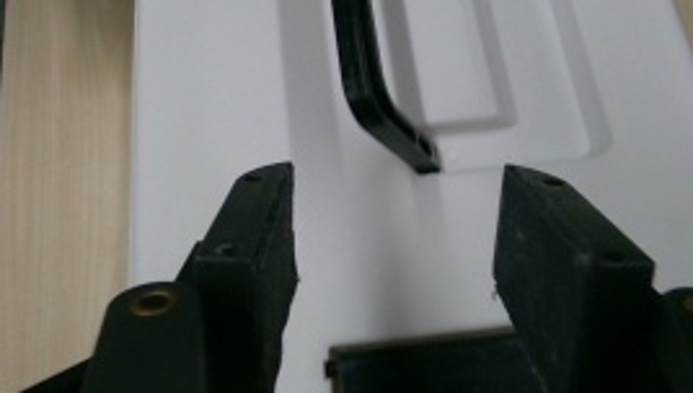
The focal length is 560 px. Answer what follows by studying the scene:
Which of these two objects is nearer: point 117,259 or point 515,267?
point 515,267

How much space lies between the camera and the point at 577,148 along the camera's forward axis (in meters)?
0.168

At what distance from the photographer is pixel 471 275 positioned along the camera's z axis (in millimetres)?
155

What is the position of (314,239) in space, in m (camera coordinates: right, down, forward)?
(-0.009, 0.012, 0.159)

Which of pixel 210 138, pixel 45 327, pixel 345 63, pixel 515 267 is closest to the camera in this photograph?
pixel 515 267

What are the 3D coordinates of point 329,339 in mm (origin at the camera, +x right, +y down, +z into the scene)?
(-4, 38, 151)

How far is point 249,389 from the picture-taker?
0.077 m

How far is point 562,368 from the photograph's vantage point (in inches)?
3.07

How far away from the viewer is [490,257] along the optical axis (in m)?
0.157

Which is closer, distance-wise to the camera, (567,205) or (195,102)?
(567,205)

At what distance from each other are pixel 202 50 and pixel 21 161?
0.211 metres

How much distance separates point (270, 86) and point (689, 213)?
0.417 feet

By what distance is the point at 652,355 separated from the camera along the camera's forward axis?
0.070 m

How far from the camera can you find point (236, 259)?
71 mm

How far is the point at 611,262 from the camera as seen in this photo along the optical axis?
0.229ft

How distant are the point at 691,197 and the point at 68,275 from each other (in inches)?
11.54

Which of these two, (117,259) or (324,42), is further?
(117,259)

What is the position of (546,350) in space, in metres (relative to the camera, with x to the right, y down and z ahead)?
(0.029, 0.022, 0.083)

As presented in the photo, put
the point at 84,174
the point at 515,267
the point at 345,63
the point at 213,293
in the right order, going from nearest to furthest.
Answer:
the point at 213,293, the point at 515,267, the point at 345,63, the point at 84,174

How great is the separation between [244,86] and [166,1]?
0.142 ft

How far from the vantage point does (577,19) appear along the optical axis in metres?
0.178

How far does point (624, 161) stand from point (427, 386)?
0.281 ft
